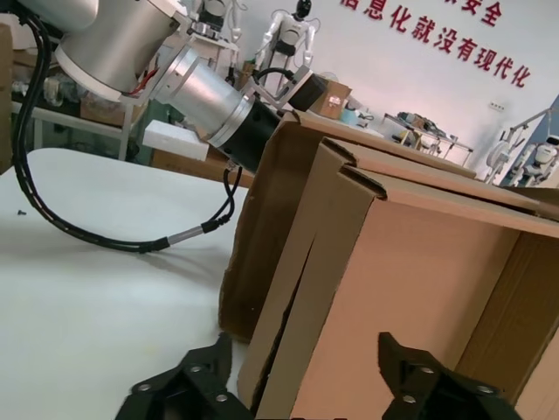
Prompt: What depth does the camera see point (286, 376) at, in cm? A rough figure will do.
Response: 24 centimetres

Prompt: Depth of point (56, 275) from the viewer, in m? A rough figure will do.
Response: 0.38 metres

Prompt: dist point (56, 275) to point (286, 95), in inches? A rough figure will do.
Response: 13 inches

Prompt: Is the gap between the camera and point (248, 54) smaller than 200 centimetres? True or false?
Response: false

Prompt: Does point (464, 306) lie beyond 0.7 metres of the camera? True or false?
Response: false

